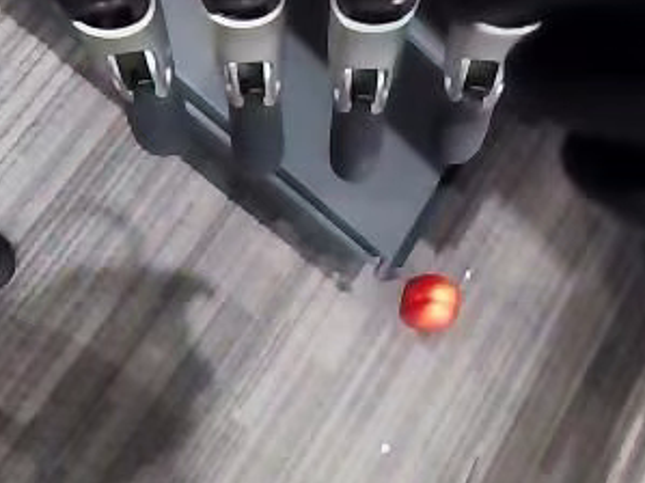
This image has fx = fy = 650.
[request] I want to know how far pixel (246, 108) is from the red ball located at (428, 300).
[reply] 22.4in
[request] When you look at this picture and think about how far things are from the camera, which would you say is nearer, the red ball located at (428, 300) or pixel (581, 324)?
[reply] the red ball located at (428, 300)
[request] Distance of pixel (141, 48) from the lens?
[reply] 5.4in
